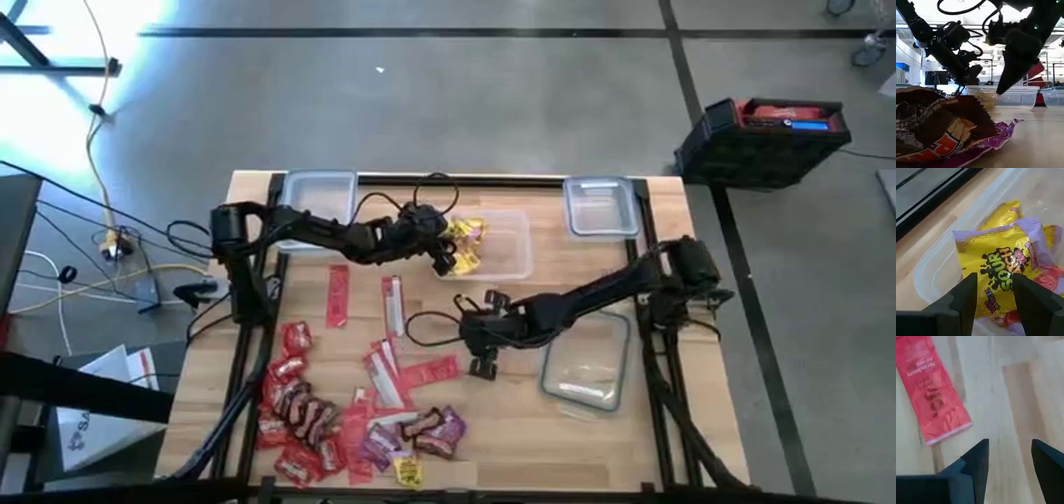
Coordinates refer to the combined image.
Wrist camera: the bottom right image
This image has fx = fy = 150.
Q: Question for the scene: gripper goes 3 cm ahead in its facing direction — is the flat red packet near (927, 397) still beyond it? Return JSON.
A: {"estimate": true}
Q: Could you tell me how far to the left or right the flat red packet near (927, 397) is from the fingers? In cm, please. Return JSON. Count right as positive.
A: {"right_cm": -8.6}
